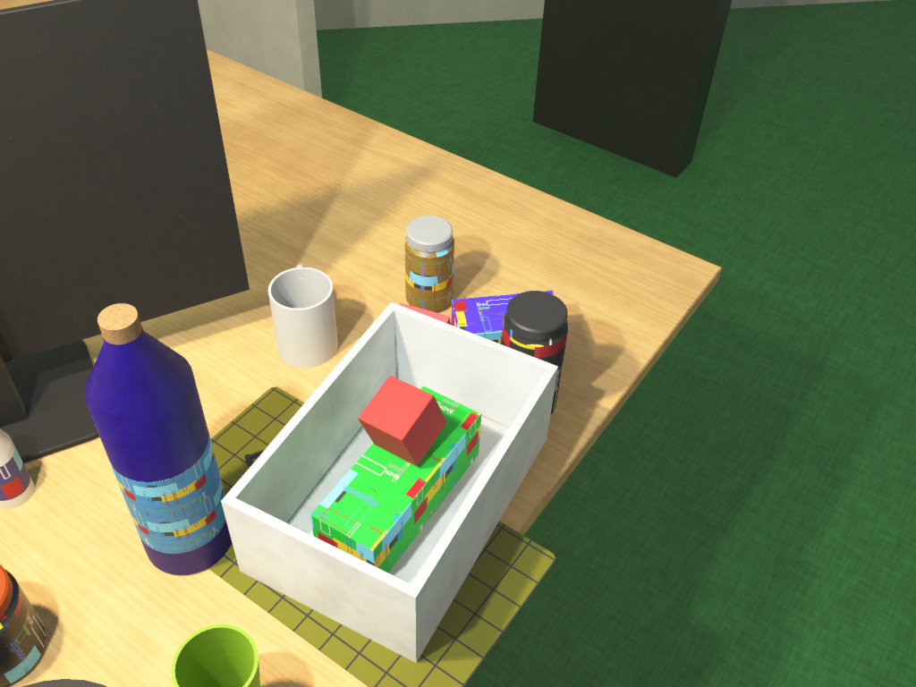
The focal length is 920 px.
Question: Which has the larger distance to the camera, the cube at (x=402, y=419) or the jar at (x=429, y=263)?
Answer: It would be the jar.

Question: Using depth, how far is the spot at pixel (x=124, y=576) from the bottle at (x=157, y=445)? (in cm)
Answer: 21.6 cm

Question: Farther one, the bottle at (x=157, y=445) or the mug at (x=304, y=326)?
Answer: I'd go with the mug.

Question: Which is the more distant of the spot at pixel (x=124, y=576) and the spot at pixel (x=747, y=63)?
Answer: The farther one is the spot at pixel (x=747, y=63).

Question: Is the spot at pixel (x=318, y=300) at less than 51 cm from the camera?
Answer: No.

